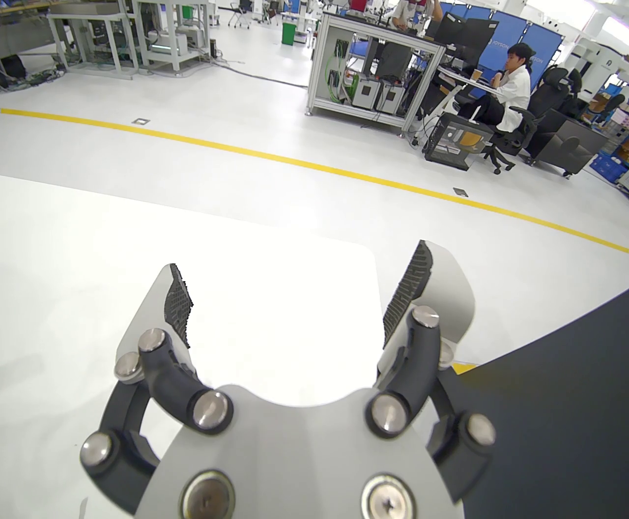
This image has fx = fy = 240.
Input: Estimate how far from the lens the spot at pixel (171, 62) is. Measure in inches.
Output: The spot at pixel (171, 62) sits 116.8 in from the camera.
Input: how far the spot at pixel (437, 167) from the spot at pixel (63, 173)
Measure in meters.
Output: The spot at pixel (437, 167) and the spot at pixel (63, 173) sit about 3.088 m from each other.
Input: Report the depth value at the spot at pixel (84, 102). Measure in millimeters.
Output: Along the camera's viewing axis, the spot at pixel (84, 102) is 2182 mm out.
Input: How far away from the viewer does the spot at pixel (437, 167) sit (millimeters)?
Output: The spot at pixel (437, 167) sits 2318 mm from the camera.
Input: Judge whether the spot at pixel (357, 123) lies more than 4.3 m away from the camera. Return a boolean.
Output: false
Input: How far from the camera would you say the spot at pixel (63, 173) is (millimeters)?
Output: Measured from the camera, the spot at pixel (63, 173) is 1476 mm away.
